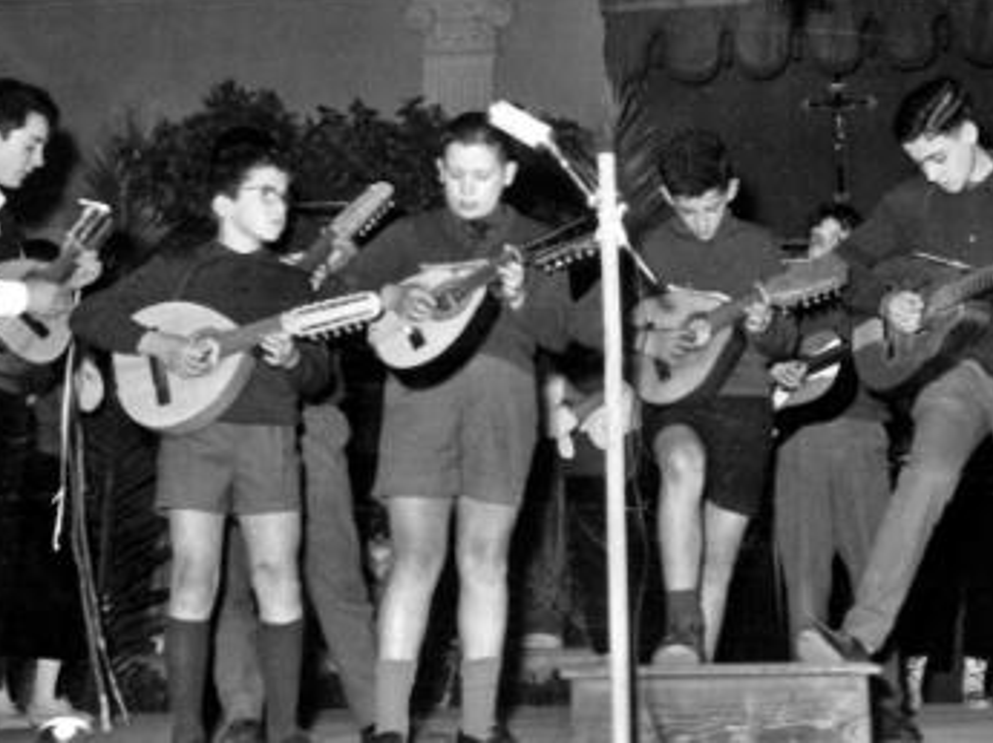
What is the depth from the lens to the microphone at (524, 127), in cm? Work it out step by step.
Edges: (488, 105), (551, 143)
Actual size parallel to the image plane: about 15.4 cm
Apparent size = sqrt((551 - 488)^2 + (143 - 105)^2) = 74 px
Focal length: about 1750 px
Depth = focal length * actual size / apparent size = 1750 * 15.4 / 74 = 364.2 cm
